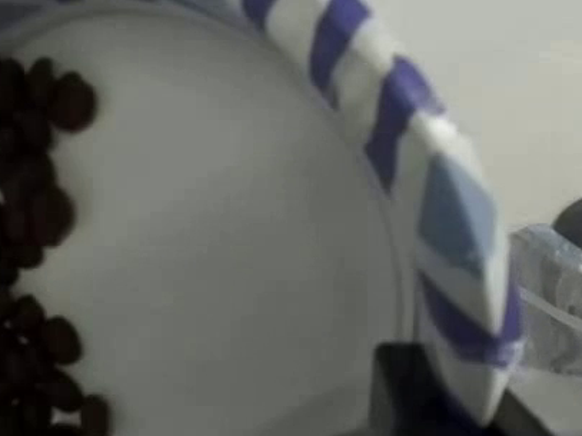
Is the distance from the camera to the spot at [429, 160] greater than the distance to the plate at [230, 219]?
no
Please tell me the depth of the spot at [325, 410] as seen from the camera.
~18.9 cm
how far away is the spot at [303, 218] from the camera in this shot
~18.3 cm
How much further away from here is the spot at [579, 119] than the spot at [176, 176]?
~39.6 cm
Tell me how far into the scene the spot at [529, 253] sits, measured from the camera.
~58.0 cm
